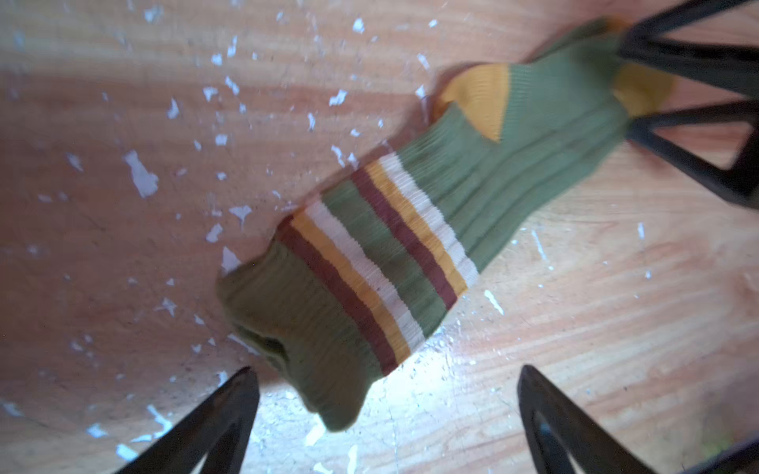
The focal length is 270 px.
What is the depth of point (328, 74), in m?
0.151
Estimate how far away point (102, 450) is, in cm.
11.4
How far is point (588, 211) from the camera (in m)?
0.199
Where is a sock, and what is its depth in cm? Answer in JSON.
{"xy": [354, 285], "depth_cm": 13.8}
